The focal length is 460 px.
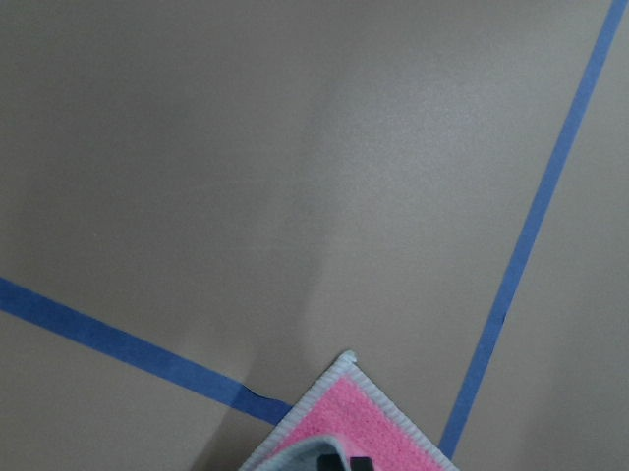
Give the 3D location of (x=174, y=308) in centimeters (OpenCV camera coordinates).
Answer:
(-5.5, 2.8, 18.1)

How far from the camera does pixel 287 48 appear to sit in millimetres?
199

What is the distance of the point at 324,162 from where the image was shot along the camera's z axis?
8.00 inches

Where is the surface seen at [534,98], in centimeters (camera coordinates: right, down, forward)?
(11.7, -7.4, 24.2)

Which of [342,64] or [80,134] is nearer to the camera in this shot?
[80,134]

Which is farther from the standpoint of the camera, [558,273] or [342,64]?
[558,273]

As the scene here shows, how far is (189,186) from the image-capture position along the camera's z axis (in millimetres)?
184

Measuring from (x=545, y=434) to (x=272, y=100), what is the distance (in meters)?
0.218

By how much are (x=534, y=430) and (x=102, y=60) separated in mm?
265

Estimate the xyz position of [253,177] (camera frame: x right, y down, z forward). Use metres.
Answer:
(-0.026, -0.026, 0.193)

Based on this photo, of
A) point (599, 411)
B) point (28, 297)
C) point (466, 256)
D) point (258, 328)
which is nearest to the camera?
point (28, 297)

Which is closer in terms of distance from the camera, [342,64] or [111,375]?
[111,375]

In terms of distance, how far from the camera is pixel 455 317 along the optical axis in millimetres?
223

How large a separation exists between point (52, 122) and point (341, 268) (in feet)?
0.420

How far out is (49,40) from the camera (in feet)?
0.555

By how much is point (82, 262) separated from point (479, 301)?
18.0 cm

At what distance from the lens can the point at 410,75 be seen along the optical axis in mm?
218

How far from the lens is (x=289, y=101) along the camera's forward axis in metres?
0.199

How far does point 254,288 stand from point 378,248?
0.199ft

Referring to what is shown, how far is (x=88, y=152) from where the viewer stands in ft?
0.566

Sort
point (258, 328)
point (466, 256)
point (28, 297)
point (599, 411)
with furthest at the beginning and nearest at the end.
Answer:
1. point (599, 411)
2. point (466, 256)
3. point (258, 328)
4. point (28, 297)

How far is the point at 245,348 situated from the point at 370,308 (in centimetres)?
5.9

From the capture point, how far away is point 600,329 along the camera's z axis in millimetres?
253
